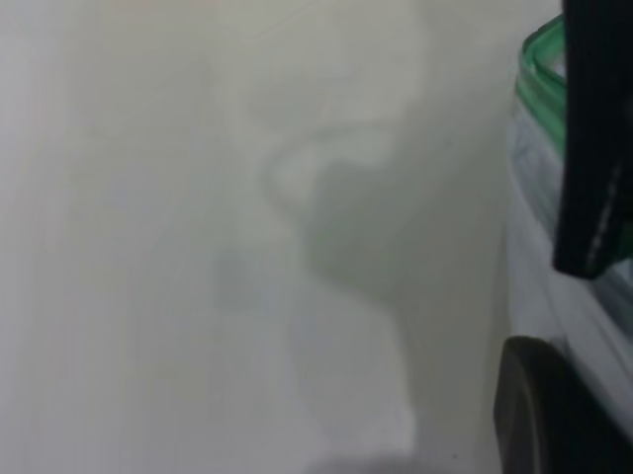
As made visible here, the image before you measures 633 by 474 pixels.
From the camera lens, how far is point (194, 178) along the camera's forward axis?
304 millimetres

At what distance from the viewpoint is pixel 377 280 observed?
0.916ft

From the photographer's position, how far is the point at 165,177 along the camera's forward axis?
0.305 m

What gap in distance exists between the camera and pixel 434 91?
30.9 centimetres

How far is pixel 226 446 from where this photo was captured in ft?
0.844

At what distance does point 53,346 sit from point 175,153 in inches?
4.29

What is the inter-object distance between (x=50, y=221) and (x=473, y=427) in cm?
22.0

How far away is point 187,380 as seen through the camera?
26.8 centimetres

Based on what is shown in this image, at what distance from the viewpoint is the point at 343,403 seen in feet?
0.856

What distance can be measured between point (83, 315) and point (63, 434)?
0.053 metres

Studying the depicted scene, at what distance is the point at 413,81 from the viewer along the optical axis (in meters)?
0.310

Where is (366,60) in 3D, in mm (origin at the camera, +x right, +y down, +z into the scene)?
(23, -96, 318)

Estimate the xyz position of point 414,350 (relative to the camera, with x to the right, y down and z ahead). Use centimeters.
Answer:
(4.0, 4.6, 26.5)

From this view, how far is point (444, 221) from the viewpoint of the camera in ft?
0.933

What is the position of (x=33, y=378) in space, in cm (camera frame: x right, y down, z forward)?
(-13.0, 6.1, 27.5)

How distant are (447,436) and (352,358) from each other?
51 mm

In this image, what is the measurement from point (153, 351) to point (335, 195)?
0.367 feet

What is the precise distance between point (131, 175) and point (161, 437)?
130 millimetres
